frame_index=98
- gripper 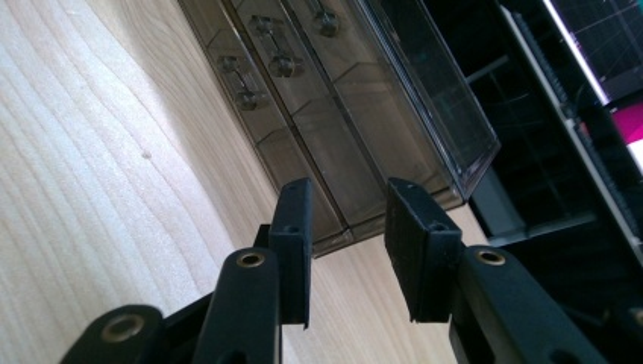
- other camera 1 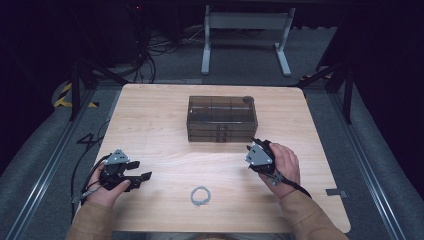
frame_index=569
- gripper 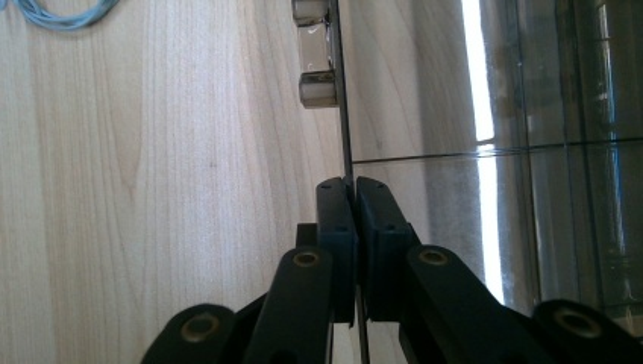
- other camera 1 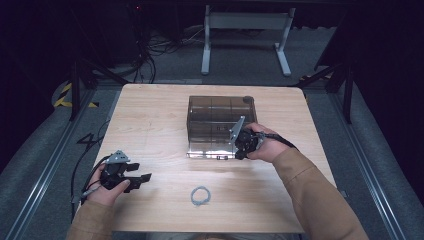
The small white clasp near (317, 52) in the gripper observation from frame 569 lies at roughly 15cm from the camera.
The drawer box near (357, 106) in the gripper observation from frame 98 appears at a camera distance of 17cm.
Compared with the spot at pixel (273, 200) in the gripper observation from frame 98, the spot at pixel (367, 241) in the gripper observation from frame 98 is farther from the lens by 5cm.
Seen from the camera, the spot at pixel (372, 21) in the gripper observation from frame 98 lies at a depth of 15cm.
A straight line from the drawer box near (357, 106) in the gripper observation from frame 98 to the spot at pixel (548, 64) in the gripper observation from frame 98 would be 146cm long.
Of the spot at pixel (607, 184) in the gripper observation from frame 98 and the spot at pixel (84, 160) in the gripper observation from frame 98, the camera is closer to the spot at pixel (84, 160) in the gripper observation from frame 98.
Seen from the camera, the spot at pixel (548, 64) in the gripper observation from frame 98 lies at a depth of 127cm.
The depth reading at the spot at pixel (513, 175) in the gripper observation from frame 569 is 15cm.
